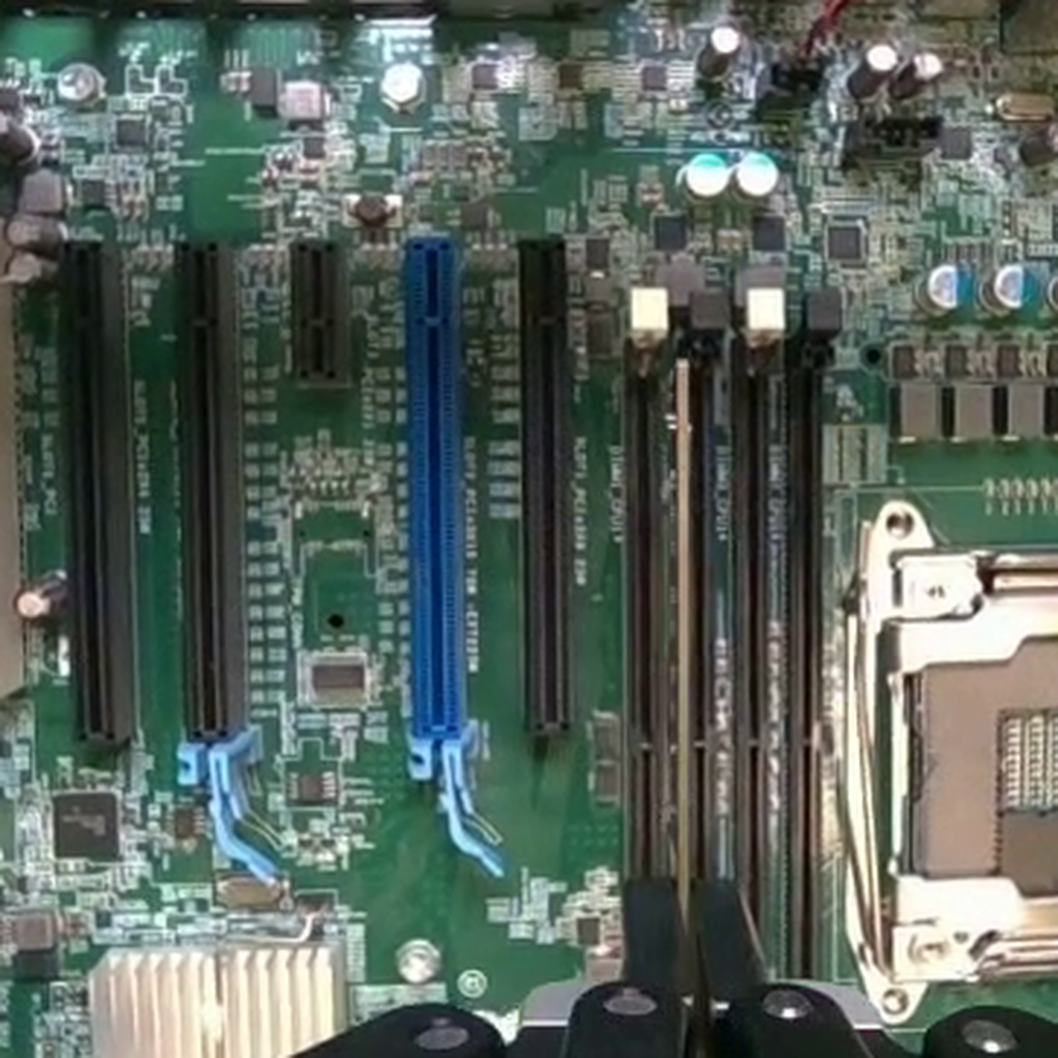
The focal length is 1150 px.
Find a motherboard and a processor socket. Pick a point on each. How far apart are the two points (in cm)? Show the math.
Motherboard: at (415, 485), depth ≈ 20.8 cm
Processor socket: at (1039, 703), depth ≈ 22.4 cm
Difference in the image plane ≈ 12.7 cm
Depth difference = 22.4 - 20.8 = 1.6 cm
Straight-line distance = √(difference in the image plane² + depth difference²) = √(12.7² + 1.6²) = 12.8 cm
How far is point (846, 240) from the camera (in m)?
0.22
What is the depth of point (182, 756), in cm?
20.2
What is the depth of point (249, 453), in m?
0.21
